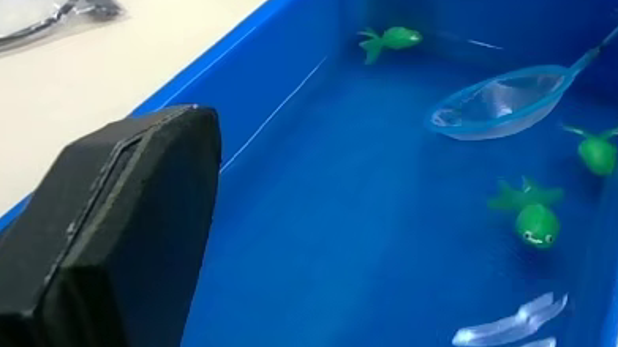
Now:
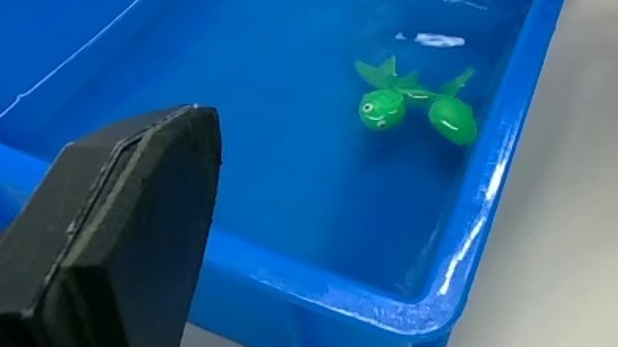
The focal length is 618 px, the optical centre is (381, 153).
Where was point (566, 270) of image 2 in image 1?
out of view
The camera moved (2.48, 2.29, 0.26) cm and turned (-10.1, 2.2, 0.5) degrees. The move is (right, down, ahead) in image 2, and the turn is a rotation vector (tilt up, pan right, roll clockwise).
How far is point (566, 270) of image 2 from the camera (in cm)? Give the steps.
Same point in image 1: out of view, so can't triangulate
Estimated depth ~ 21.6 cm
